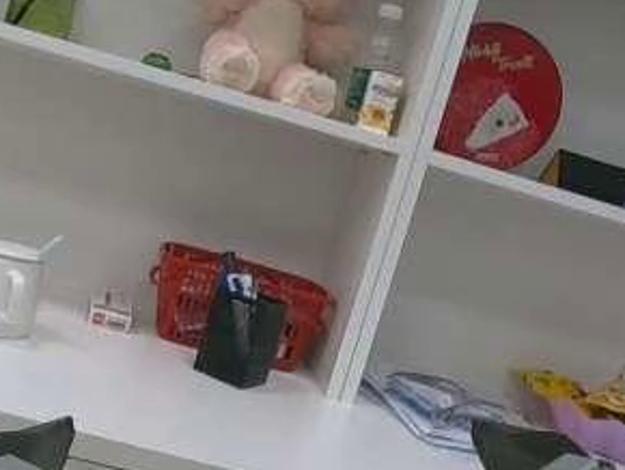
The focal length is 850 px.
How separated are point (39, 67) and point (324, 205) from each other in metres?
0.458

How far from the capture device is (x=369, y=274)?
1059mm

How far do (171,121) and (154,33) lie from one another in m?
0.129

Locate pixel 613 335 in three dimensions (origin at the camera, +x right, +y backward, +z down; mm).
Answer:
(474, -1377, 159)

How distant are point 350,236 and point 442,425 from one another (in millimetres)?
288

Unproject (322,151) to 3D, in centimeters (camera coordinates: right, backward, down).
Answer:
(1.3, -125.7, -12.3)

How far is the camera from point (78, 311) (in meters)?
1.107

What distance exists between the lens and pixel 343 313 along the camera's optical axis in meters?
1.097

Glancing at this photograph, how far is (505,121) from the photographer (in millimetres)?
1226

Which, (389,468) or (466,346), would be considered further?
(466,346)

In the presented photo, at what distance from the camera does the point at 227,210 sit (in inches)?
49.07

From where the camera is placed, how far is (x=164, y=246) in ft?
3.886

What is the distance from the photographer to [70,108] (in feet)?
3.913

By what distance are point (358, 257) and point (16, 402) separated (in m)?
0.515

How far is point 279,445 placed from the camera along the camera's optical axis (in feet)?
2.720

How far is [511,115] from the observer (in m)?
1.226

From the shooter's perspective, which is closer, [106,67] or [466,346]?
[106,67]

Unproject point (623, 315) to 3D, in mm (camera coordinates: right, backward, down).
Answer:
(490, -1376, 128)

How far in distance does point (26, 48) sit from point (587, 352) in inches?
37.83

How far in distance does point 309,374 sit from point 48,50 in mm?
546

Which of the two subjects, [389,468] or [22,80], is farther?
[22,80]
